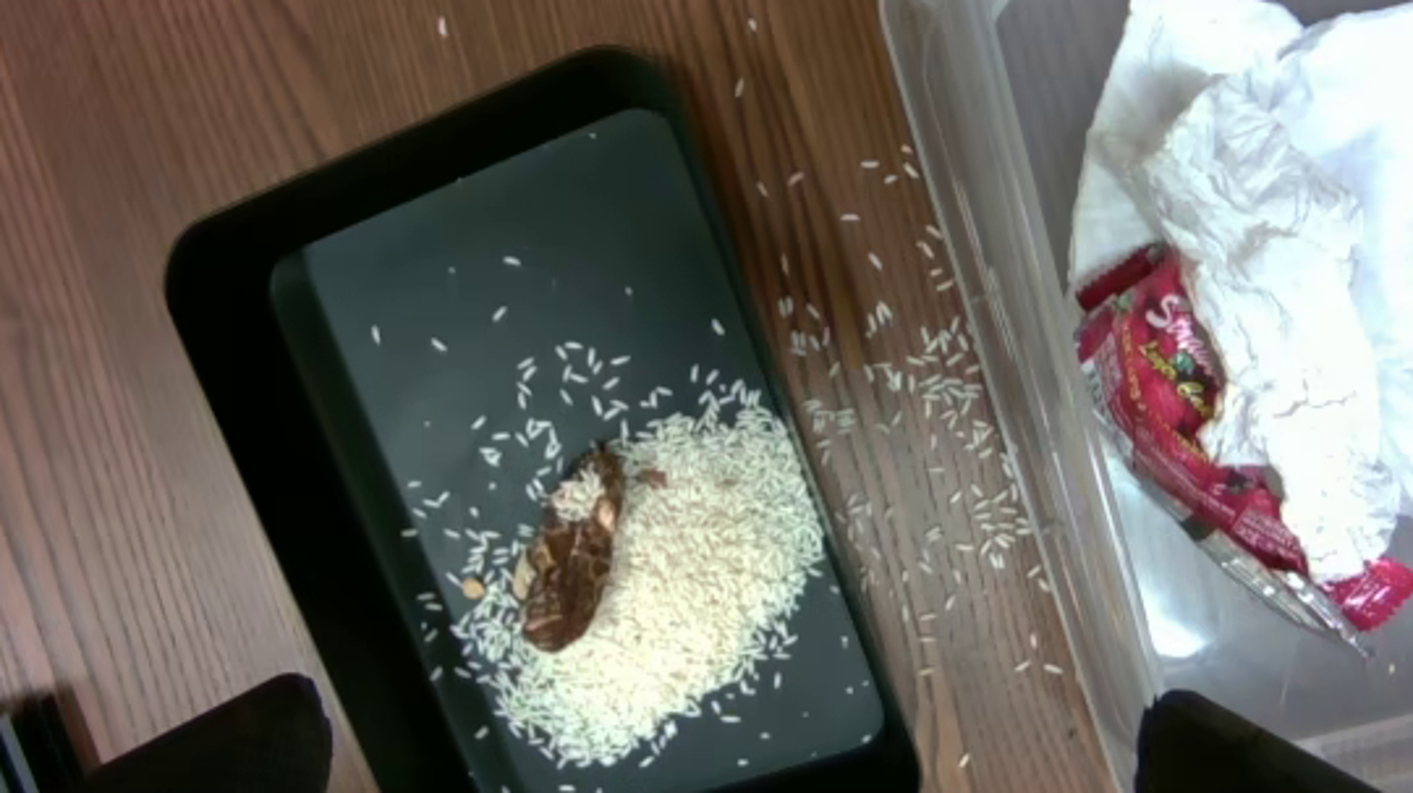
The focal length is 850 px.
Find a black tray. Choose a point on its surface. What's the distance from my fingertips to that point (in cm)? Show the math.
Where the fingertips would meet: at (731, 725), depth ≈ 9.5 cm
Black tray: at (372, 294), depth ≈ 31.3 cm
Ahead = object depth − fingertip depth = 31.3 − 9.5 = 21.8 cm
Right of the fingertips ≈ -13.5 cm
Down from the fingertips ≈ -8.2 cm
Distance = √(ahead² + right² + down²) = √(21.8² + (-13.5)² + (-8.2)²) = 26.9 cm
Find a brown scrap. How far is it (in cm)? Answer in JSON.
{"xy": [574, 558], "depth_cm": 29.6}
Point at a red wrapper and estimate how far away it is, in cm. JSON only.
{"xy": [1194, 422], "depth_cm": 27.2}
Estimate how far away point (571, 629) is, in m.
0.296
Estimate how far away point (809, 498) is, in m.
0.308
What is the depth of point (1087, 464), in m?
0.268
